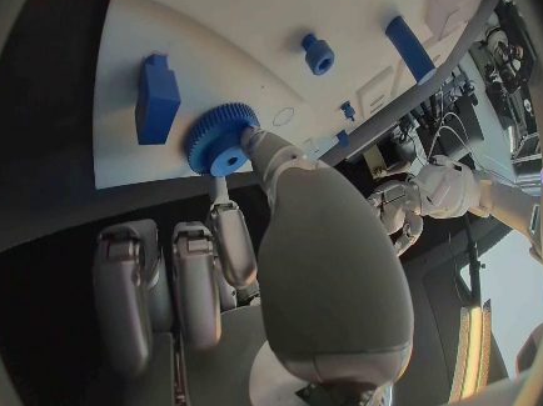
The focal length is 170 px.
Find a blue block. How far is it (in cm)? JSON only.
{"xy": [158, 100], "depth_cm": 4.8}
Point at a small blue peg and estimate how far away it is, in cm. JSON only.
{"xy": [315, 54], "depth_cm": 6.5}
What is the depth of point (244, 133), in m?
0.115
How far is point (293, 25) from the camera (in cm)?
6.0
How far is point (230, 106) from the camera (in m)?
0.105
